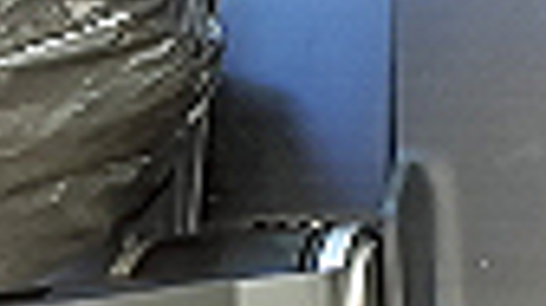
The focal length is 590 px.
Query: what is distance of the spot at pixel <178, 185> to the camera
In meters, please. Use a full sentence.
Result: Along the camera's viewing axis, the spot at pixel <178, 185> is 0.512 m out.
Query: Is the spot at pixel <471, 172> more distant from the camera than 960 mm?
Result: No.
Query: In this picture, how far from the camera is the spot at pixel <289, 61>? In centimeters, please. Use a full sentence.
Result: The z-distance from the camera to the spot at pixel <289, 61> is 48.4 cm.
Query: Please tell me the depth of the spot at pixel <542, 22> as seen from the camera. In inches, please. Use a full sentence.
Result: The camera sees the spot at pixel <542, 22> at a depth of 15.5 in.
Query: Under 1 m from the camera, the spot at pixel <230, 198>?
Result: Yes.
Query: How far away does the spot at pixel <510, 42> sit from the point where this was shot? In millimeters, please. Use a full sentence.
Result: From where the picture was taken, the spot at pixel <510, 42> is about 402 mm away.
